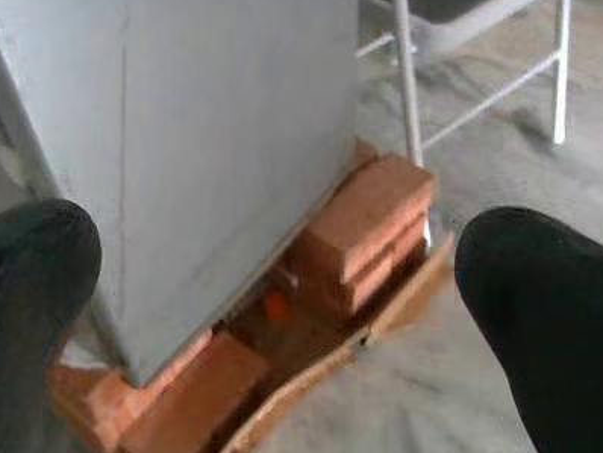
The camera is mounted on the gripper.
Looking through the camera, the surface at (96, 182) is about 18.3 in away.
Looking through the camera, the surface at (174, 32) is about 18.5 in away.
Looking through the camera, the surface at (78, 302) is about 3.8 in away.
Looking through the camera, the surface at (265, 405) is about 31.3 in away.
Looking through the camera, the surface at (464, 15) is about 33.3 in away.
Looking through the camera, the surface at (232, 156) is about 24.1 in away.
